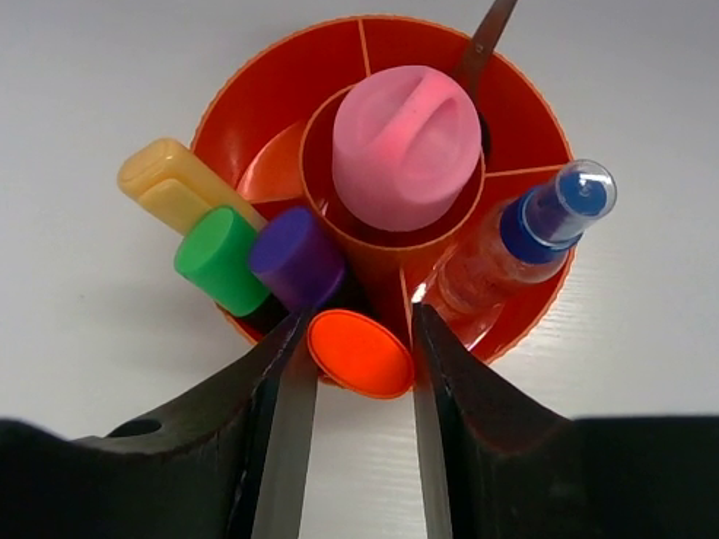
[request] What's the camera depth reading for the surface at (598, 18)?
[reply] 344mm
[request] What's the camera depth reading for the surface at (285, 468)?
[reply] 102mm
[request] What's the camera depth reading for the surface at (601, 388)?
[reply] 294mm
